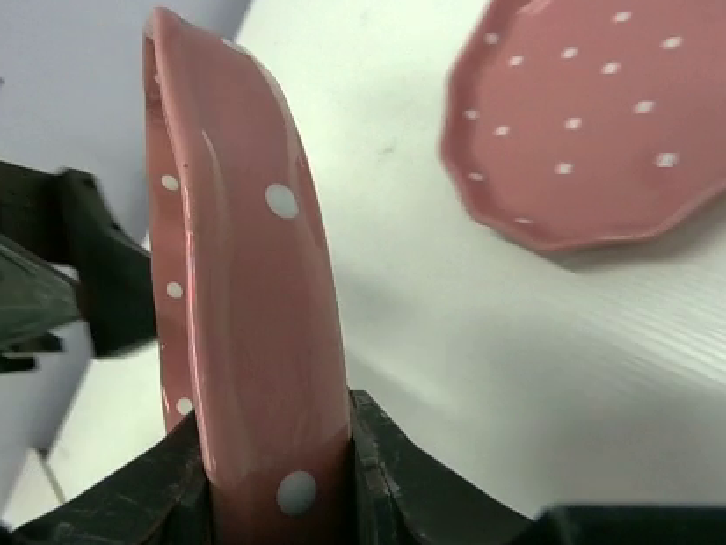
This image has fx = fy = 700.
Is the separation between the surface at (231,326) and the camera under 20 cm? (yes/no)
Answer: Yes
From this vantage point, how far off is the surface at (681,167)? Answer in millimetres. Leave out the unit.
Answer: 321
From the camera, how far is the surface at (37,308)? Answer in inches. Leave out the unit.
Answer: 8.6
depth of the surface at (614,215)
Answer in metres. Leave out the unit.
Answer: 0.335
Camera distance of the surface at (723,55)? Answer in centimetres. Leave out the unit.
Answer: 31.4
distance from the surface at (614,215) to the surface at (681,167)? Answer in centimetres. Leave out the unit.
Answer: 3.3
